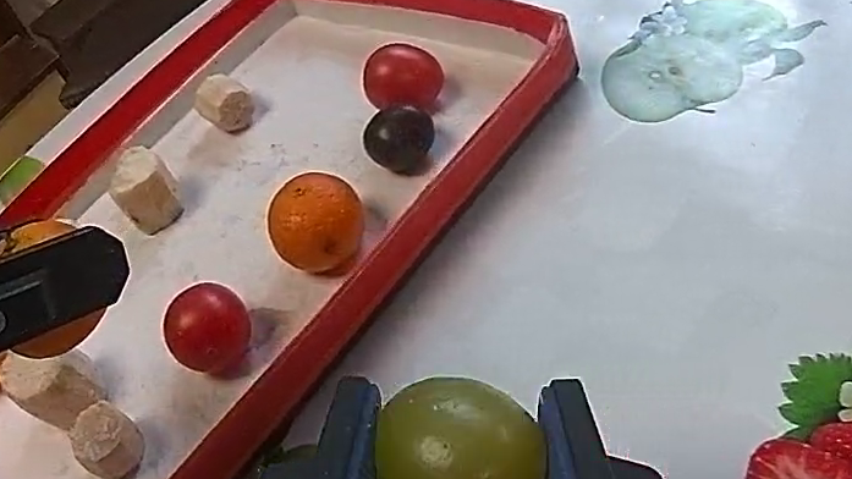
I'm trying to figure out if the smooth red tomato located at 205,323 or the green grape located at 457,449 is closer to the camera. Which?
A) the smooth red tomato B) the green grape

B

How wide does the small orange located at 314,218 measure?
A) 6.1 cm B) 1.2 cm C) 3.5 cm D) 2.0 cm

C

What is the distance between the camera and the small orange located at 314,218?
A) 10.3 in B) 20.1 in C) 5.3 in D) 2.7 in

A

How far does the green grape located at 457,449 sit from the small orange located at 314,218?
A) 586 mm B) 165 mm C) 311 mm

B

